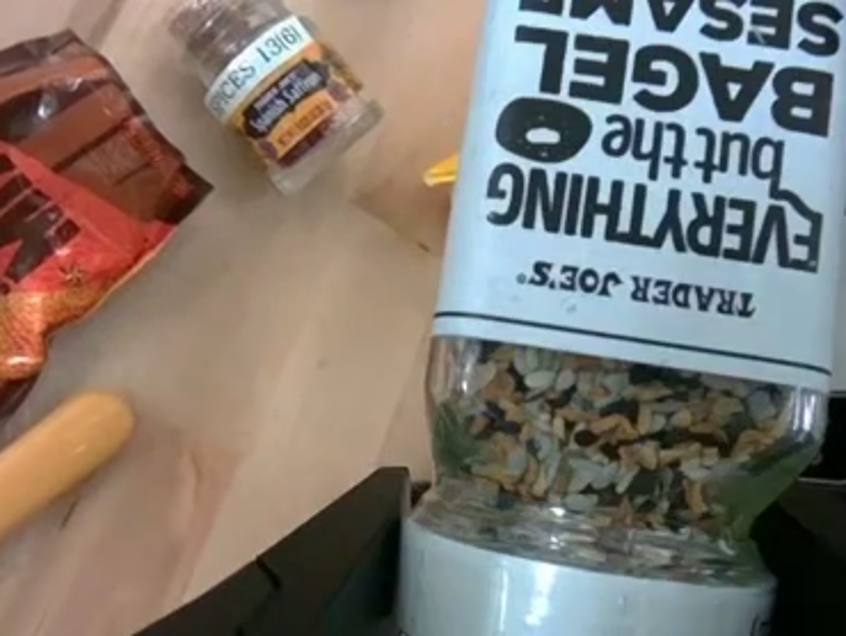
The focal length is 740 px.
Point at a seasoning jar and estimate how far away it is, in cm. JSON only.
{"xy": [286, 92], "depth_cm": 21.0}
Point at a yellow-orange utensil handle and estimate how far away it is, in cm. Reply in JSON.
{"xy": [72, 440], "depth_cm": 20.1}
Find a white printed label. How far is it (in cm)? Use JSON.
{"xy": [652, 207], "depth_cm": 7.5}
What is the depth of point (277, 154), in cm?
21.9
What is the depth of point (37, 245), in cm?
19.1
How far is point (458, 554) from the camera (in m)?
0.074
